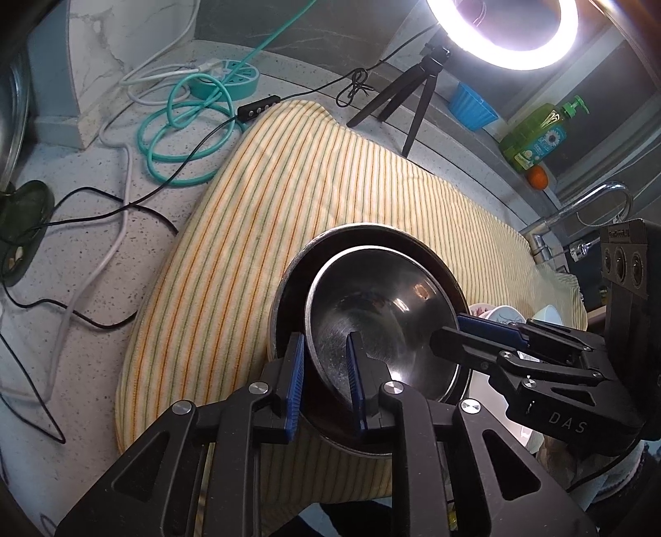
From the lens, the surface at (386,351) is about 16.4 cm away.
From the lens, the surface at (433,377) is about 15.0 cm away.
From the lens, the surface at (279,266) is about 20.2 cm away.
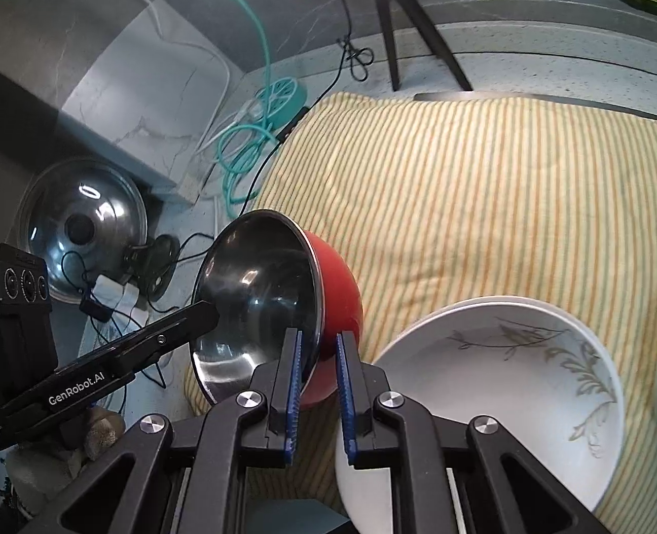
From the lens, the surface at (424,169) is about 27.8 cm away.
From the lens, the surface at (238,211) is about 45.9 cm away.
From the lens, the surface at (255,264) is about 16.4 cm away.
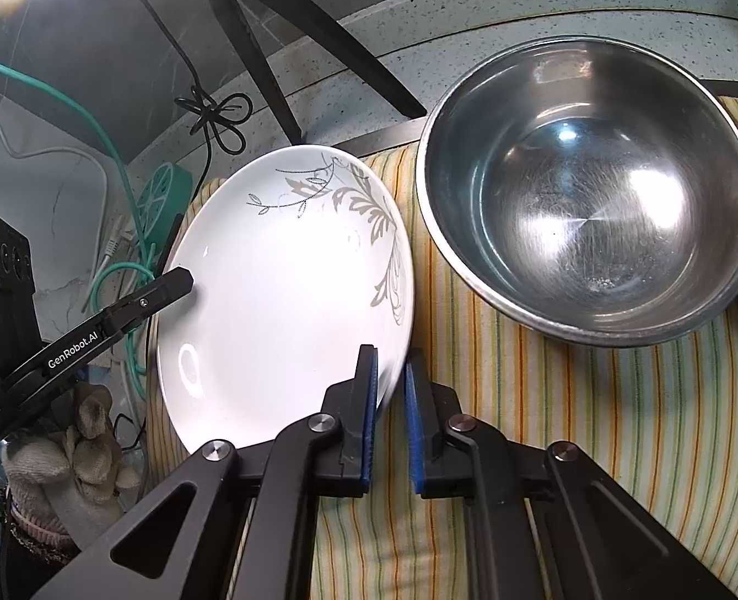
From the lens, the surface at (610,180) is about 9.9 cm away.
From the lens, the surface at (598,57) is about 7.7 cm away.
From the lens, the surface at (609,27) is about 14.4 cm away.
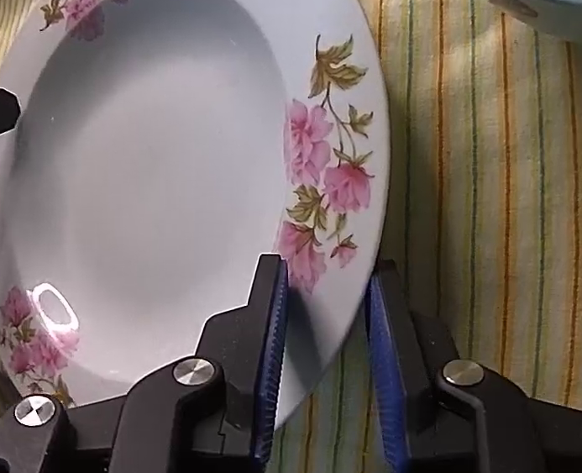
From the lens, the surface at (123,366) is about 17.6 cm away.
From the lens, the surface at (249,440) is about 7.4 cm away.
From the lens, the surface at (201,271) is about 16.9 cm away.
